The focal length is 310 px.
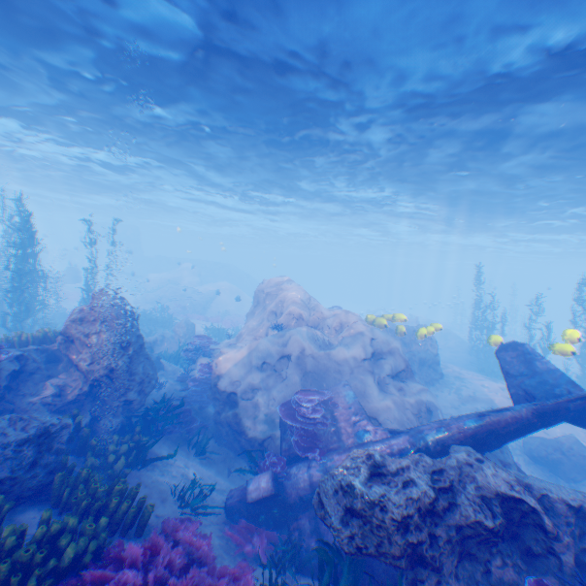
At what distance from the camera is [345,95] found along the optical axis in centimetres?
1168

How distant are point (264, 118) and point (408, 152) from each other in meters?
7.61

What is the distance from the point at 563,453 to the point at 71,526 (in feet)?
52.5

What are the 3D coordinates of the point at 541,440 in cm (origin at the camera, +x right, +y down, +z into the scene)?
(1040, 618, 1284)

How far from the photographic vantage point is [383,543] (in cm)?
504

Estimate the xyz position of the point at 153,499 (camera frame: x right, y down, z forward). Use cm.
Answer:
(-335, 497, 753)

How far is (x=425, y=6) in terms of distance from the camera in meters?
7.62

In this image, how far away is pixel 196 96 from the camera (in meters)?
12.9

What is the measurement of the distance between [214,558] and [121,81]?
1585 cm

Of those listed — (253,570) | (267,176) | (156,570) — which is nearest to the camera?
(156,570)

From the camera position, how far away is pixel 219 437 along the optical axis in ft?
38.1

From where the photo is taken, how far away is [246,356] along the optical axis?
1217 cm

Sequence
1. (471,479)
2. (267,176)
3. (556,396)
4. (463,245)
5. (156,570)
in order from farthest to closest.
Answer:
(463,245) → (267,176) → (556,396) → (471,479) → (156,570)

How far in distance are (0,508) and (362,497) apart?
6.22 meters

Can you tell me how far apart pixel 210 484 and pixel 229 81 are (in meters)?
13.6

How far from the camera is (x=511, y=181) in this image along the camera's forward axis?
18.6 m

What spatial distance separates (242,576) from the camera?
222 inches

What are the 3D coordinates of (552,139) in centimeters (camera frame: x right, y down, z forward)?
(1117, -662, 1321)

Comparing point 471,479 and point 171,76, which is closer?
point 471,479

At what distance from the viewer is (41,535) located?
490 cm

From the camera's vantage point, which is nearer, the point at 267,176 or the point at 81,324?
the point at 81,324

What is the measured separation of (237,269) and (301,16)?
4393cm

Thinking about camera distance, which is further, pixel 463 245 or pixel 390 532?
pixel 463 245
